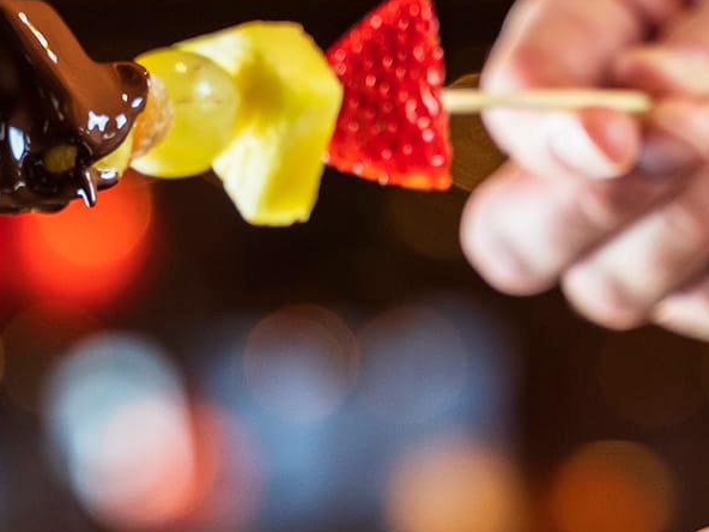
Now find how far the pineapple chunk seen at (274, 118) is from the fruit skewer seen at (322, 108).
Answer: 8 millimeters
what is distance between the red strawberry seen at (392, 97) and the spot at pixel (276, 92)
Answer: 29 millimeters
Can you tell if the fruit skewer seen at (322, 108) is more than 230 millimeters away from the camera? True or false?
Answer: true
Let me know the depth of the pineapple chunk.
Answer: 524 millimeters
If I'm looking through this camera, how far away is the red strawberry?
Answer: 543 millimeters
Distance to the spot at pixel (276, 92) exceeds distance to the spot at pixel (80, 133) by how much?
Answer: 78 millimeters
